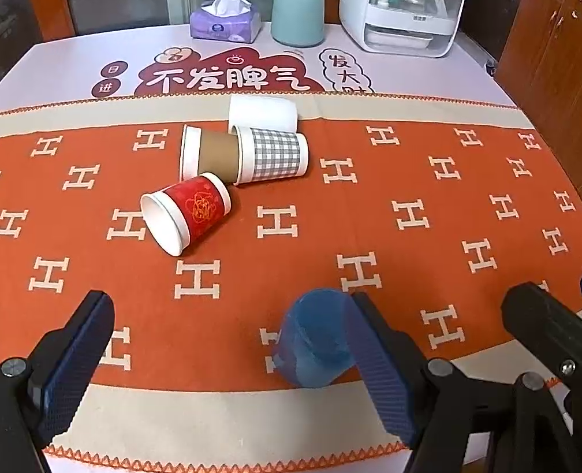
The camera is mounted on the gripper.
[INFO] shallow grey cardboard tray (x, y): Shallow grey cardboard tray not found.
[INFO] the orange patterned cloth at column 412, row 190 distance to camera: 48.3 centimetres.
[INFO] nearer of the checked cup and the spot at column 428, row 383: The spot at column 428, row 383.
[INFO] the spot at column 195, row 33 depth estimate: 66.4 centimetres.
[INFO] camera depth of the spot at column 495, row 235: 45.5 centimetres.
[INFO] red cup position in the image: column 188, row 212
